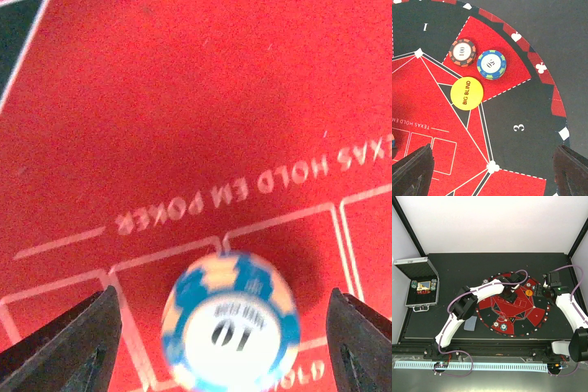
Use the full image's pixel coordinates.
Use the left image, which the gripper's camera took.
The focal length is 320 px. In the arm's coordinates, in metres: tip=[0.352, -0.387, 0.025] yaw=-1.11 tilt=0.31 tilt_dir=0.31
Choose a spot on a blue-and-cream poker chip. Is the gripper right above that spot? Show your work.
Blue-and-cream poker chip: at (231, 322)
Going straight down, the gripper lands at: (224, 308)
Error right in the image ≈ 0.002 m
Error up in the image ≈ -0.001 m
Image right, in the arm's axes = (cos(yaw), sin(yaw)) = (cos(-1.11), sin(-1.11)) = (0.445, -0.896)
Image up, in the arm's axes = (-sin(yaw), cos(yaw)) = (0.896, 0.445)
Move = error right × image right + error up × image up = 0.002 × (0.445, -0.896) + (-0.001) × (0.896, 0.445) = (0.000, -0.002) m
Goal = tip + move = (0.352, -0.387) + (0.000, -0.002) = (0.352, -0.389) m
Distance to move = √(0.000² + (-0.002)²) = 0.002 m
Lined up (within 0.02 m)? 0.002 < 0.02, so yes
